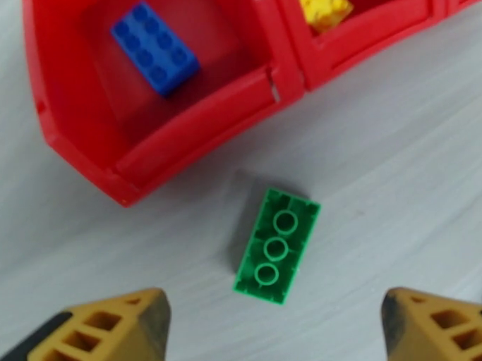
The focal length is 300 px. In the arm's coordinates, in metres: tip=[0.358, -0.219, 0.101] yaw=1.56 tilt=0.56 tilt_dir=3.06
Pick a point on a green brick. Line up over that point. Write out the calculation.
Green brick: at (276, 246)
Spot straight below the gripper: (266, 261)
Gap right in the image ≈ 0.006 m
Gap up in the image ≈ 0.008 m
Image right, in the arm's axes = (cos(yaw), sin(yaw)) = (cos(1.56), sin(1.56)) = (0.011, 1.000)
Image up, in the arm's axes = (-sin(yaw), cos(yaw)) = (-1.000, 0.011)
Move = gap right × image right + gap up × image up = 0.006 × (0.011, 1.000) + 0.008 × (-1.000, 0.011) = (-0.008, 0.006) m
Target = tip + move = (0.358, -0.219) + (-0.008, 0.006) = (0.350, -0.213) m
Length of the move = √((-0.008)² + 0.006²) = 0.010 m
Already lined up (within 0.02 m)? 0.010 < 0.02, so yes
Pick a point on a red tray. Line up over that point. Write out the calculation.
Red tray: at (185, 139)
Spot straight below the gripper: (266, 261)
Gap right in the image ≈ -0.042 m
Gap up in the image ≈ 0.066 m
Image right, in the arm's axes = (cos(yaw), sin(yaw)) = (cos(1.56), sin(1.56)) = (0.011, 1.000)
Image up, in the arm's axes = (-sin(yaw), cos(yaw)) = (-1.000, 0.011)
Move = gap right × image right + gap up × image up = -0.042 × (0.011, 1.000) + 0.066 × (-1.000, 0.011) = (-0.066, -0.041) m
Target = tip + move = (0.358, -0.219) + (-0.066, -0.041) = (0.292, -0.260) m
Length of the move = √((-0.066)² + (-0.041)²) = 0.078 m
Already lined up (within 0.02 m)? 0.078 ≥ 0.02, so no
